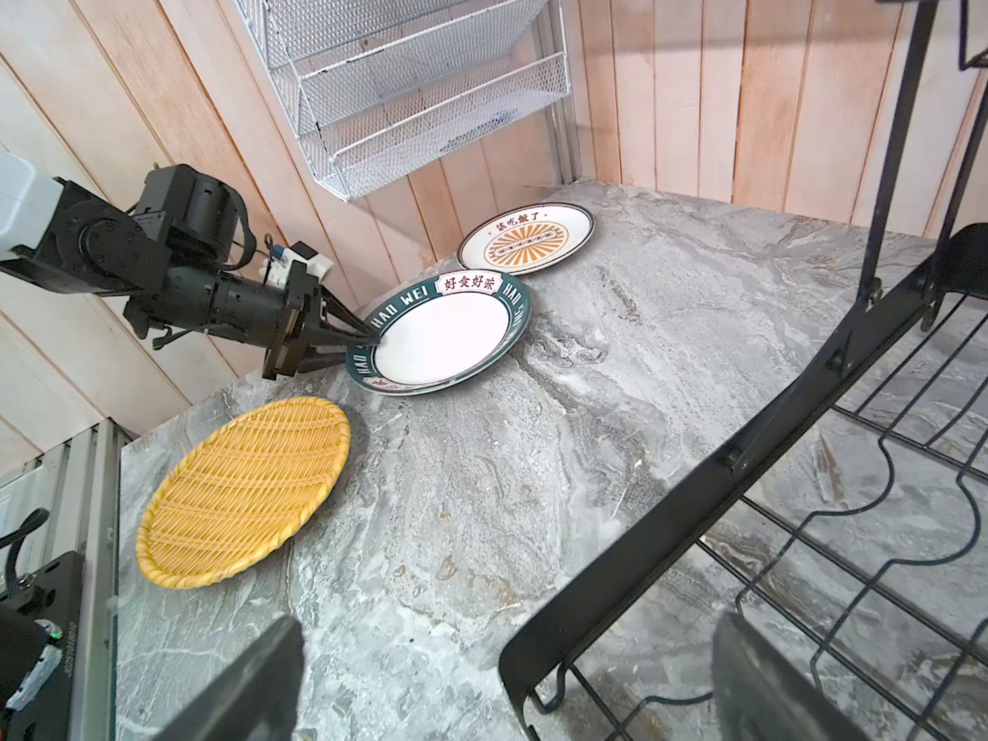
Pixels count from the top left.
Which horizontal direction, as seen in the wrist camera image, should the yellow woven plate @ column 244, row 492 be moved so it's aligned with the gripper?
Right.
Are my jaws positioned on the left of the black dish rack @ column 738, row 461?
Yep.
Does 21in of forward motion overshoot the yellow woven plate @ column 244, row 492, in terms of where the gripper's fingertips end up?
Yep.
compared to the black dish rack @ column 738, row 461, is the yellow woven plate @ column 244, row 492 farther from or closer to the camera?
Farther.
